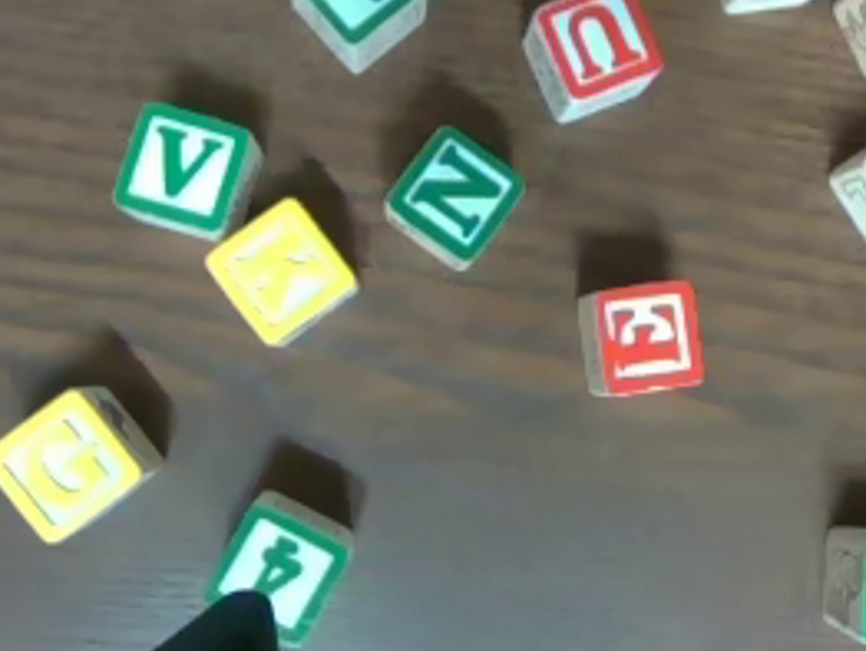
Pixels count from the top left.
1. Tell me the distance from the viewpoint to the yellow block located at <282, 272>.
29.4 centimeters.
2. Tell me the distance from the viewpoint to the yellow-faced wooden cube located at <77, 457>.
28.2 centimeters.
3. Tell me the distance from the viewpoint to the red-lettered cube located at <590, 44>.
31.4 centimeters.
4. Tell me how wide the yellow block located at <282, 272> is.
2.9 centimeters.
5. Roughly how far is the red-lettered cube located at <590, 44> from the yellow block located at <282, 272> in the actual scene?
10.9 centimeters.
